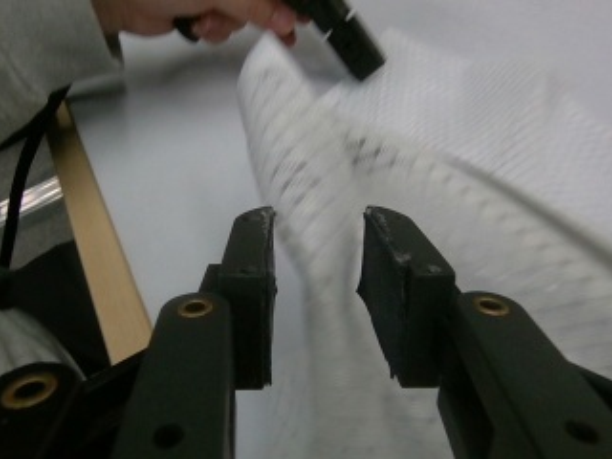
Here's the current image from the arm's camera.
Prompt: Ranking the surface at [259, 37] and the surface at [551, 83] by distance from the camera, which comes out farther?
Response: The surface at [259, 37].

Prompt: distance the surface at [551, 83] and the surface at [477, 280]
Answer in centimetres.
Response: 16.3 centimetres.

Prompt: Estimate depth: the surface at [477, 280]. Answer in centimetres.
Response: 21.4 centimetres.

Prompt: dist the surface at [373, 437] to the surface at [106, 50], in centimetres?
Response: 28.4 centimetres.

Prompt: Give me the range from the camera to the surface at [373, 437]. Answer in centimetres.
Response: 18.0 centimetres.

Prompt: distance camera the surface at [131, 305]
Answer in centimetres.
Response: 23.9 centimetres.

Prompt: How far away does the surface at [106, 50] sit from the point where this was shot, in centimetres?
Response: 27.5 centimetres.

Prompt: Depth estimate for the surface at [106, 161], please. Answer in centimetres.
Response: 30.9 centimetres.

